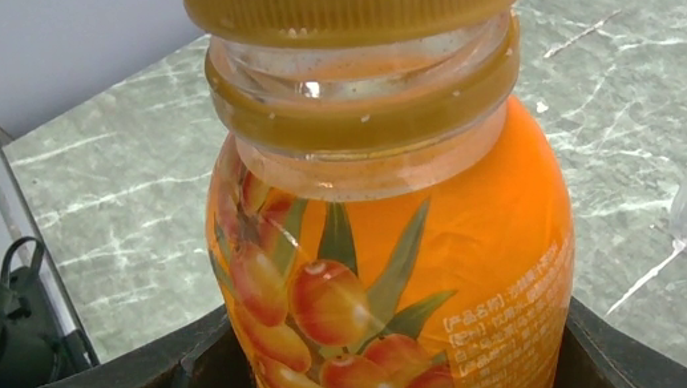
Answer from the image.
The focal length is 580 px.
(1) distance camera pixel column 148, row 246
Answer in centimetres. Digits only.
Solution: 53.5
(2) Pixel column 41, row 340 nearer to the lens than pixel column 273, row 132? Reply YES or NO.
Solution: NO
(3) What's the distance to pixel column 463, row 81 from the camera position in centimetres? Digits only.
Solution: 6.8
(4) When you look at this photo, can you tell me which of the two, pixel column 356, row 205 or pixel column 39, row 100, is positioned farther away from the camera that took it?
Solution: pixel column 39, row 100
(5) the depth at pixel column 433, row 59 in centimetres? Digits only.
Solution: 6.6
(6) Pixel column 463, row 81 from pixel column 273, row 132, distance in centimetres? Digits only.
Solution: 2.3
